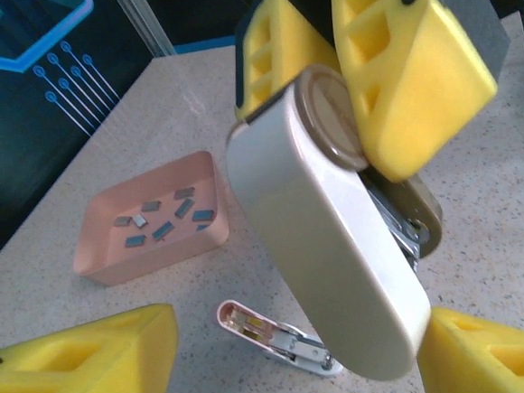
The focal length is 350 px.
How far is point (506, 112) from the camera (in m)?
0.394
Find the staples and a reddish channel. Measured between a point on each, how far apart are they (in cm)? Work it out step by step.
Staples: pixel (163, 231), depth ≈ 43.6 cm
Reddish channel: pixel (257, 327), depth ≈ 29.2 cm
Difference across the image ≈ 14.5 cm
Depth difference = 43.6 - 29.2 = 14.4 cm
Total distance = √(difference across the image² + depth difference²) = √(14.5² + 14.4²) = 20.4 cm
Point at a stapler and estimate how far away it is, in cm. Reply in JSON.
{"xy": [327, 252], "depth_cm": 7.2}
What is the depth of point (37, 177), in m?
0.600
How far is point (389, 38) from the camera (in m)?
0.081
